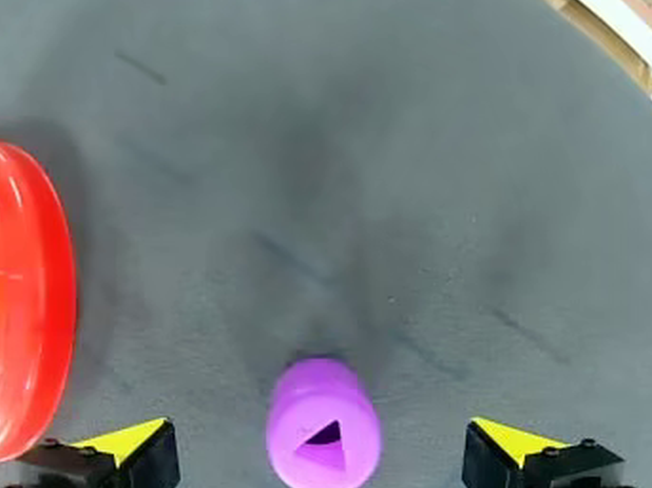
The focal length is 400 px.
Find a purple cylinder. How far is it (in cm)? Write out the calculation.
Pixel: (322, 431)
Endpoints: (267, 428), (379, 428)
Size in pixels = 379 − 267 = 112 px
Physical size ≈ 3.0 cm
Depth = focal length × physical size / size in pixels = 400 × 3.0 / 112 = 10.7 cm
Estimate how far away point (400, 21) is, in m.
0.17
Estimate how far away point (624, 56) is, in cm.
95.5
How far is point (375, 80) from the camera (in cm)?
16.4
